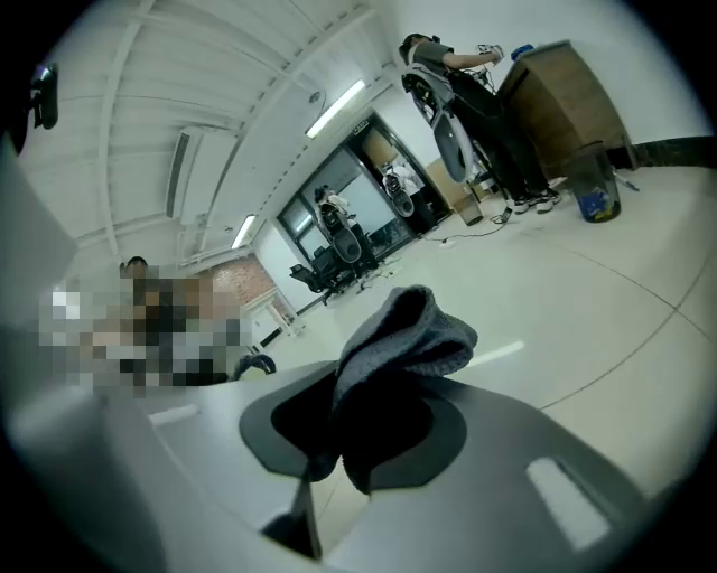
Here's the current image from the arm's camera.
Input: Could you estimate how far point (371, 194) is from the camera (centimetres)?
Output: 336
Input: Point (392, 240) is how far from the camera (centimetres)?
Output: 356
Input: Given 650cm, is point (267, 272) nearer the camera than that?
Output: Yes
Input: Estimate the true distance between point (257, 184) and point (371, 194). (in centimetres)
Output: 250
